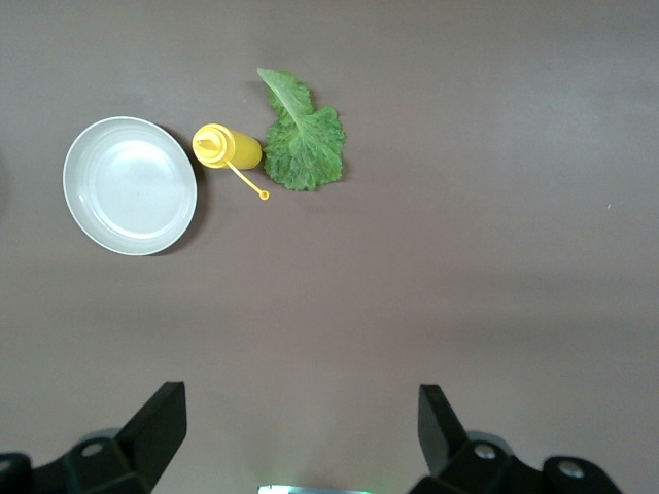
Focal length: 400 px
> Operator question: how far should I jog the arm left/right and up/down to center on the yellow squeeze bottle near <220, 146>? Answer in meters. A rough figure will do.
0.11 m left, 0.14 m up
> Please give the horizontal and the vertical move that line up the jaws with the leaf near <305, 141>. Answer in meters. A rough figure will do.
0.02 m left, 0.16 m up
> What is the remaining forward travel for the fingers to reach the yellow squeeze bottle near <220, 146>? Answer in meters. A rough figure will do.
0.28 m
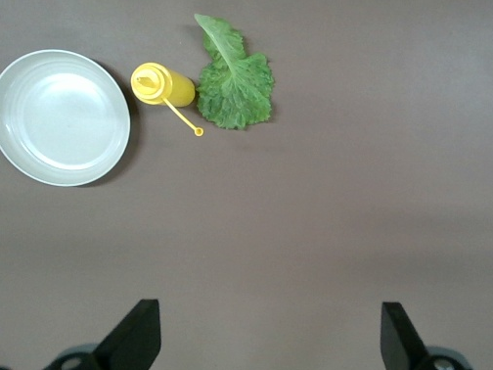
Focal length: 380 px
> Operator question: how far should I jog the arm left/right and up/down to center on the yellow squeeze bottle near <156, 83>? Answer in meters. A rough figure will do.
0.15 m left, 0.13 m up
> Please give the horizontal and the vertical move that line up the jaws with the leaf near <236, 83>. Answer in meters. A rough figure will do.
0.08 m left, 0.14 m up
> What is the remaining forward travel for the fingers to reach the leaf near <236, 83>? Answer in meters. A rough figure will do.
0.42 m
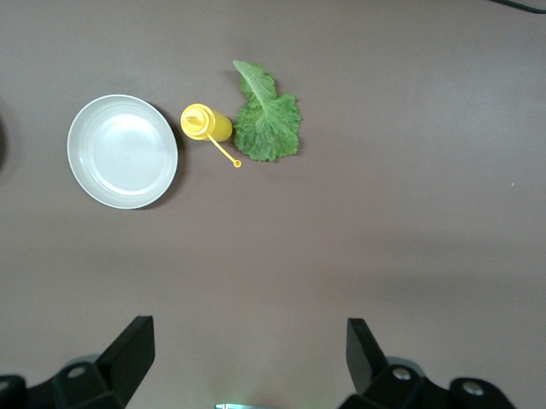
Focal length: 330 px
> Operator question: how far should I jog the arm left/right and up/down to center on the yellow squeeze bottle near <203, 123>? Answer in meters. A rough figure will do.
0.08 m left, 0.14 m up
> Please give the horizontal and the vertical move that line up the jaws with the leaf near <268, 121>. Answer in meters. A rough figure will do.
0.00 m right, 0.16 m up
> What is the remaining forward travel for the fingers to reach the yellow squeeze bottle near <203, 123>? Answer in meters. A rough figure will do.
0.29 m
